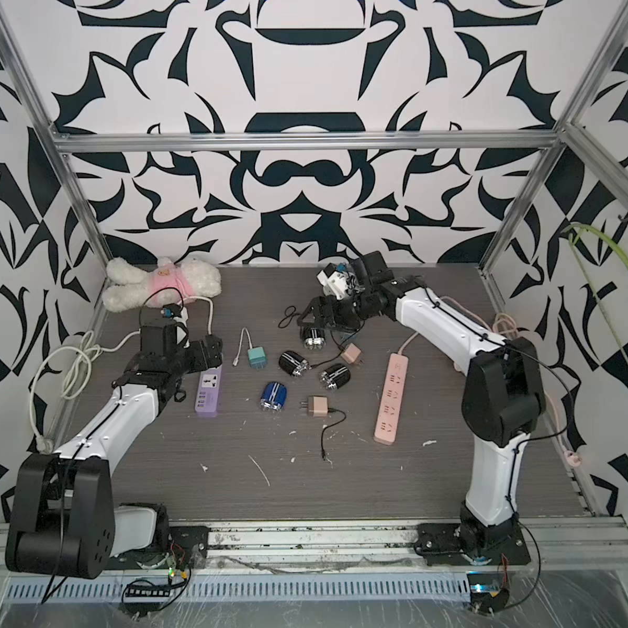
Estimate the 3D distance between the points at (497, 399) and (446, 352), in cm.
10.6
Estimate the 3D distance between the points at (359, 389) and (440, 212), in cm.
55.9
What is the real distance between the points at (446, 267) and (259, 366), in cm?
68.2
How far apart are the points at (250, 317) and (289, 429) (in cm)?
32.8
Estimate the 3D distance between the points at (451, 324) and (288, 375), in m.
0.471
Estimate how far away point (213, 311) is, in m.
1.097
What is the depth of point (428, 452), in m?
0.877
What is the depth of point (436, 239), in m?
1.194
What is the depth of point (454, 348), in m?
0.582
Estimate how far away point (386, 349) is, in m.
1.028
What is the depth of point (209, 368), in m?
0.799
